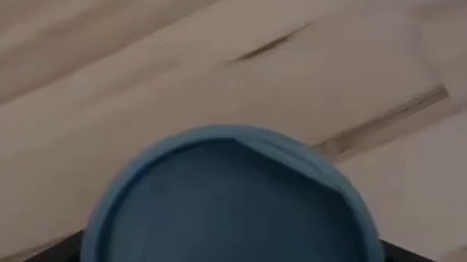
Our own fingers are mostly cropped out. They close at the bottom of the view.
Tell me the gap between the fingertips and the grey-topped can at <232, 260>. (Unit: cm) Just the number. 1.9
